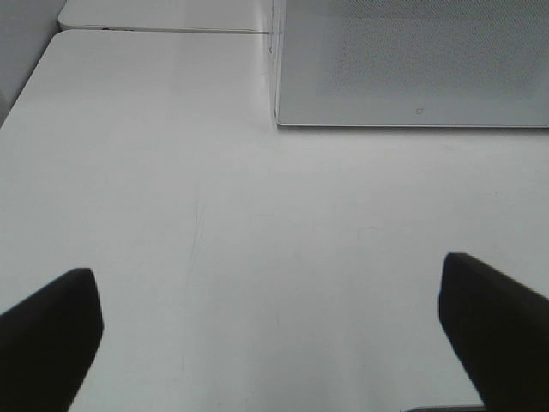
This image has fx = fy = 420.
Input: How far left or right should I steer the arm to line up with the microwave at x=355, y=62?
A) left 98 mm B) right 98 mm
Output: B) right 98 mm
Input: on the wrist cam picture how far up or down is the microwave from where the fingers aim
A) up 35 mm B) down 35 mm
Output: A) up 35 mm
